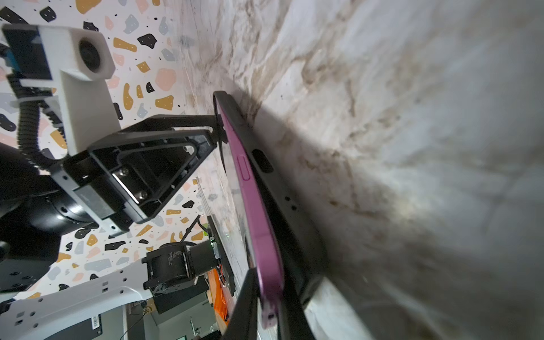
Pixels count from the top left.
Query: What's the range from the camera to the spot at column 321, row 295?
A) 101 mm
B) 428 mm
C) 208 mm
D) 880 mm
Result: A)
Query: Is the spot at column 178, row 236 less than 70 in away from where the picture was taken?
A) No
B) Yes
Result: B)
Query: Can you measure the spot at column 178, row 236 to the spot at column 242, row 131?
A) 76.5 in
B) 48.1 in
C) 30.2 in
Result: C)
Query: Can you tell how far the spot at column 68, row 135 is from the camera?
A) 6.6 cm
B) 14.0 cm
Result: B)
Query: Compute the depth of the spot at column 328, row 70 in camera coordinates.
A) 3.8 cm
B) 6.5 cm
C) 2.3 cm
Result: B)
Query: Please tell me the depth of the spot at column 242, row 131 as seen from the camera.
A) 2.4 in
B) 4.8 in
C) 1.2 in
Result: B)
